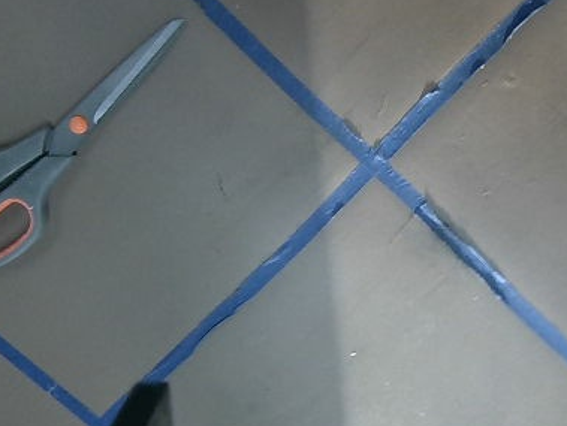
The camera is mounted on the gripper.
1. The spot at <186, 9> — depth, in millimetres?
Roughly 372 millimetres.
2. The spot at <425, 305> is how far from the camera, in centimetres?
Roughly 39.7 centimetres.
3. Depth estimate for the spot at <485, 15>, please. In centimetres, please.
Roughly 35.6 centimetres.
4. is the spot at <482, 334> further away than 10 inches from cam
Yes.
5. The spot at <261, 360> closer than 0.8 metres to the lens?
Yes.
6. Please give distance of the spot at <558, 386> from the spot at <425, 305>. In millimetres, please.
Roughly 94 millimetres.
